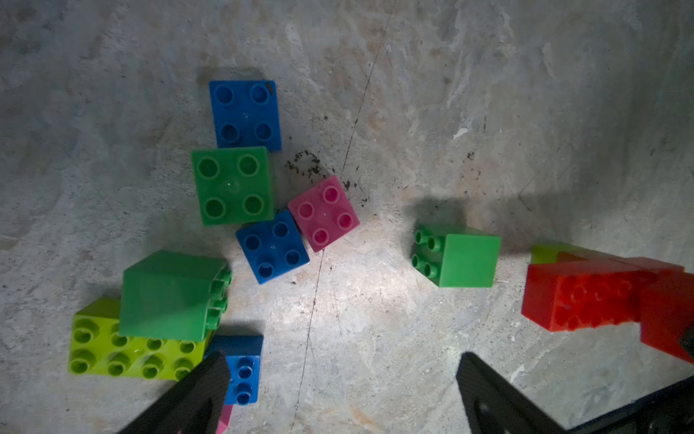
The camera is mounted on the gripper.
Find the offset of the green brick seen at (232, 172) from the fingertip point, expressed in the gripper frame.
Options: 49 millimetres right, then 57 millimetres up, then 44 millimetres forward | 49 millimetres left, then 57 millimetres down, then 44 millimetres forward | 49 millimetres left, then 57 millimetres up, then 44 millimetres forward | 49 millimetres right, then 57 millimetres down, then 44 millimetres forward

49 millimetres left, then 57 millimetres up, then 44 millimetres forward

Find the offset of the pink brick seen at (321, 210) from the fingertip point, expressed in the gripper frame.
Options: 12 millimetres left, then 30 millimetres up, then 66 millimetres forward | 12 millimetres left, then 30 millimetres down, then 66 millimetres forward

12 millimetres left, then 30 millimetres up, then 66 millimetres forward

distance left right from fingers to the lime oblong brick seen at (105, 353)?
Options: 127 millimetres left | 127 millimetres right

127 millimetres left

Ignoring left-right and up-down, how far ahead of the fingers along the tool axis is the lime oblong brick seen at (105, 353)?
Options: 11 millimetres | 23 millimetres

23 millimetres

